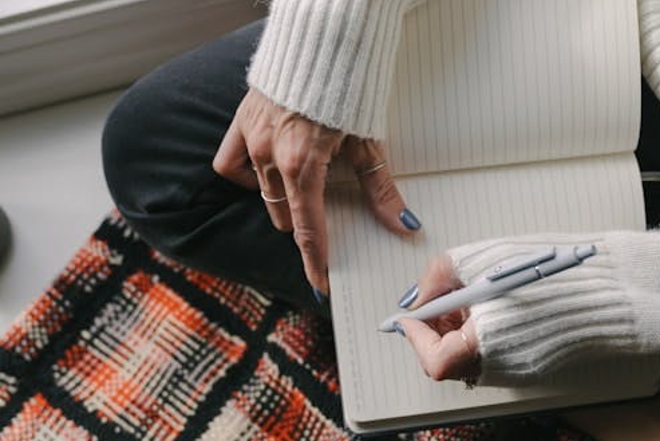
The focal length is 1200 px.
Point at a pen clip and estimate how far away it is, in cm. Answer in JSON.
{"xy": [521, 264], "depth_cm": 59.7}
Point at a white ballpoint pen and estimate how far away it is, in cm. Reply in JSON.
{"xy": [498, 282], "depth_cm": 59.5}
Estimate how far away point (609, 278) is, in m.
0.619
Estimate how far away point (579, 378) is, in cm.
65.7
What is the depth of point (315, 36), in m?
0.619
